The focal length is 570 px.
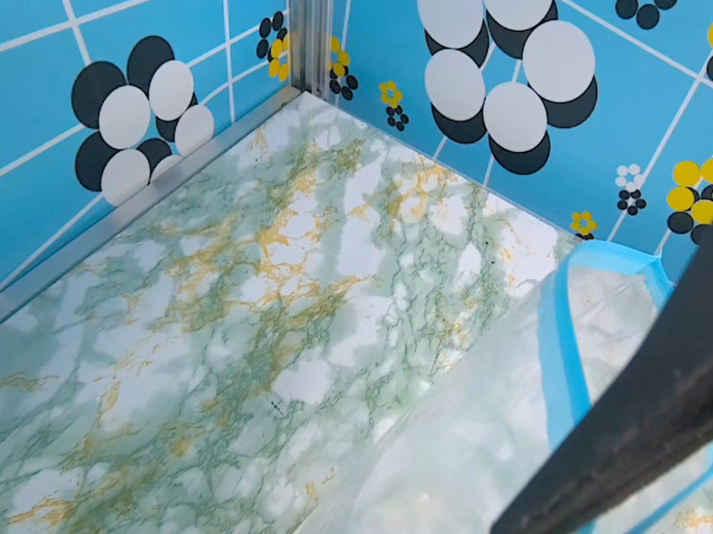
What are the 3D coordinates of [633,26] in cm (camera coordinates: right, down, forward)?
(26.6, -21.2, 53.2)

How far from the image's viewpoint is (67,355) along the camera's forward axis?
47.6 cm

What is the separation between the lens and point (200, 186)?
0.612 metres

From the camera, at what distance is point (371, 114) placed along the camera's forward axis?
30.32 inches

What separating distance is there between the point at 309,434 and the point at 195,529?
102 mm

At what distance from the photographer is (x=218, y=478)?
16.65 inches

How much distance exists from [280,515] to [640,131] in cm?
49.8

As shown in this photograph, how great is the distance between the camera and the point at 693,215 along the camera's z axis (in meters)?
0.591

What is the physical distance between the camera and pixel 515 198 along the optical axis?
712mm

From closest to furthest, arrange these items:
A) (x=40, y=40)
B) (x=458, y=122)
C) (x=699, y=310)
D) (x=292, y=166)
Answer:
(x=699, y=310), (x=40, y=40), (x=292, y=166), (x=458, y=122)

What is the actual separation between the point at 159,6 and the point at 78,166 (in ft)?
0.494

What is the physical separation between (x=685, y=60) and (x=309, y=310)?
415mm

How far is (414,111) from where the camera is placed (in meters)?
0.728

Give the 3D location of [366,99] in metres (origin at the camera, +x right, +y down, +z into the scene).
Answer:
(0.021, -0.199, 0.762)

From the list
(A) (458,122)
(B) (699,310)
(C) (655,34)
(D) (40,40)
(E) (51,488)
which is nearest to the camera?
(B) (699,310)

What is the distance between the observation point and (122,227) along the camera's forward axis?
0.576 m

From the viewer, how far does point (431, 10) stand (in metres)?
0.645

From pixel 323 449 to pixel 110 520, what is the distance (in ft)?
0.495

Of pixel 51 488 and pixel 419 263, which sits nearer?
pixel 51 488

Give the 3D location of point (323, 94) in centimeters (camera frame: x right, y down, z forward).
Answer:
(-3.5, -20.9, 78.7)

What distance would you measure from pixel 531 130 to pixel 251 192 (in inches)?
12.54

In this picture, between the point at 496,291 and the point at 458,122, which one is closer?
the point at 496,291

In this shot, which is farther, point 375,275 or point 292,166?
point 292,166
